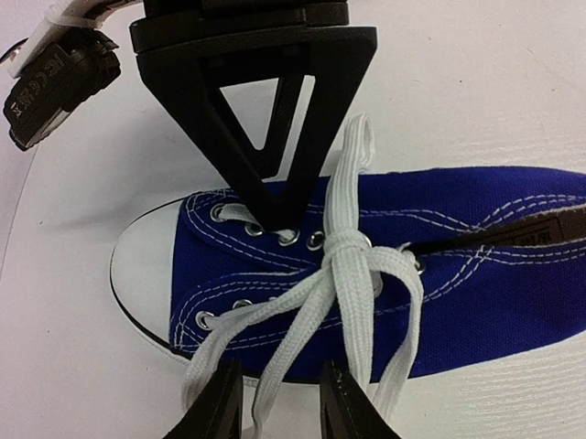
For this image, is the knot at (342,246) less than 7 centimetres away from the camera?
No.
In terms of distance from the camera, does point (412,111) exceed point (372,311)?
Yes.
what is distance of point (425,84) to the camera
16.6 centimetres.
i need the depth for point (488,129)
14.3 centimetres.
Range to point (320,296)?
9.0 centimetres.
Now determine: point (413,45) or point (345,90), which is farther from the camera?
Point (413,45).
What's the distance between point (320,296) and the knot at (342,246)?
1.7 centimetres.
